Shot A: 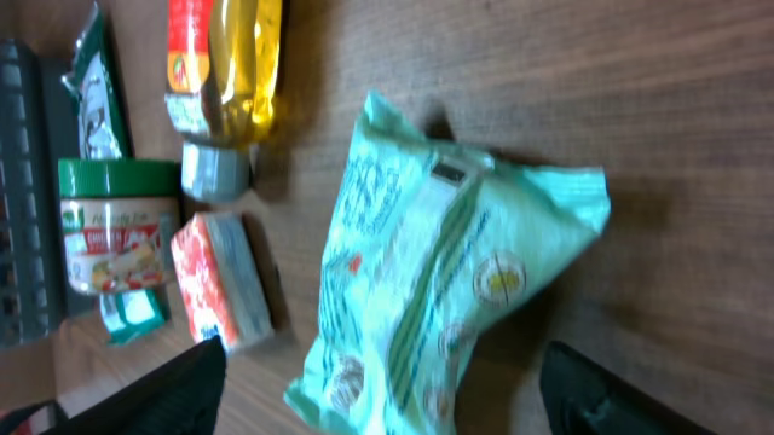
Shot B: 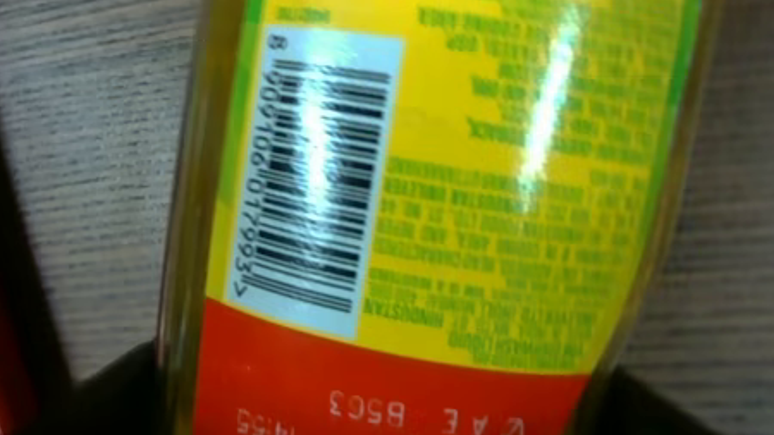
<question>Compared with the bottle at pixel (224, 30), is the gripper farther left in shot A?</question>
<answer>nope</answer>
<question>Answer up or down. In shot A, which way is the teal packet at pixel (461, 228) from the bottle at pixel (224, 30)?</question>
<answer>down</answer>
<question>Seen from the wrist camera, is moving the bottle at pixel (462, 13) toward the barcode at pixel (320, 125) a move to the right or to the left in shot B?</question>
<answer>left</answer>
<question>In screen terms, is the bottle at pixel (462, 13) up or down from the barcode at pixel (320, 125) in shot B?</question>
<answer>up</answer>
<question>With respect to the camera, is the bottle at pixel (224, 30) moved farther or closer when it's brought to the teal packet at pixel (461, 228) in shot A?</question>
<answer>closer</answer>
